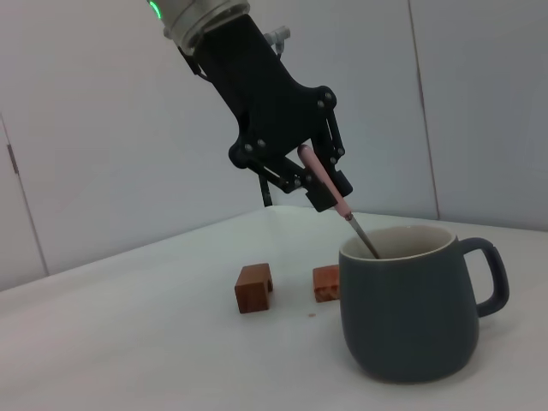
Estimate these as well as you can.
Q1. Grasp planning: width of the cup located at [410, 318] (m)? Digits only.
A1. 0.127

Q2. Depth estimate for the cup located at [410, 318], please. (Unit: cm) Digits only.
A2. 33.3

